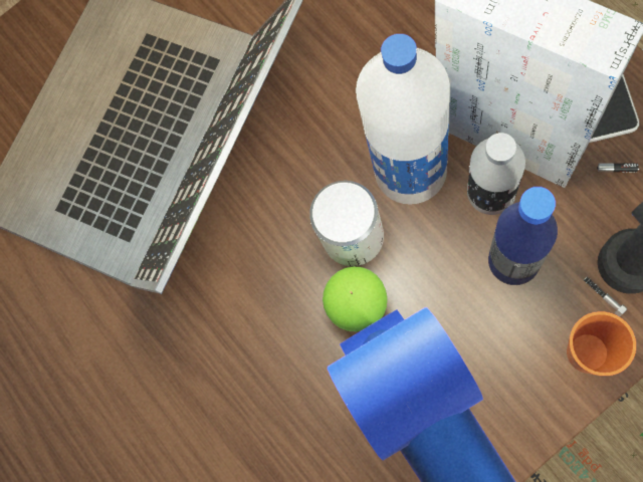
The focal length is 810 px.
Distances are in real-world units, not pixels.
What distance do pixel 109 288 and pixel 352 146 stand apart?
1.147 ft

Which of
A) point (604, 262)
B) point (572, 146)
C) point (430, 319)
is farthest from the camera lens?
point (604, 262)

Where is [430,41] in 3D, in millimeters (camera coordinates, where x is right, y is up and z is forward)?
(138, 252, 1026)

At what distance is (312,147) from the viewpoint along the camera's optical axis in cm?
101.3

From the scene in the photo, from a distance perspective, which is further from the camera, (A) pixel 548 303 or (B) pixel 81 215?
(B) pixel 81 215

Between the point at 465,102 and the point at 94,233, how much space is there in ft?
1.575

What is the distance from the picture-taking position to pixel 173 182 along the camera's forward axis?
1015mm

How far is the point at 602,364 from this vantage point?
0.899m

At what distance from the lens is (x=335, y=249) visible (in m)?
0.891

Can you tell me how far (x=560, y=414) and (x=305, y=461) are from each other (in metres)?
0.289

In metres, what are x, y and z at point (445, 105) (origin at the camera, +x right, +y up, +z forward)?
(0.116, 0.126, 0.756)

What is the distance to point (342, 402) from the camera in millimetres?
932

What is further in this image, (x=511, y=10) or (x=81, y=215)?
(x=81, y=215)

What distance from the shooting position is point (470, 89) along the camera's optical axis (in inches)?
33.27

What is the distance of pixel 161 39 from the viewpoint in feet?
3.497

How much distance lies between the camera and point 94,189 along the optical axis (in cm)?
102.7

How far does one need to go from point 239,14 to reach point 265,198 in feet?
0.851
